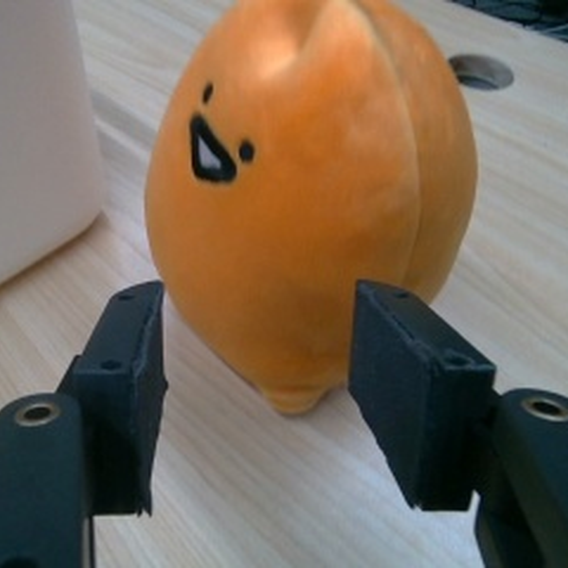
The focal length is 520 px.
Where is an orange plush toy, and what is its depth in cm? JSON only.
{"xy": [311, 183], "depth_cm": 14.2}
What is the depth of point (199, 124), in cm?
15.1
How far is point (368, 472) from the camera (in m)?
0.200
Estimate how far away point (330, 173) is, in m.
0.140
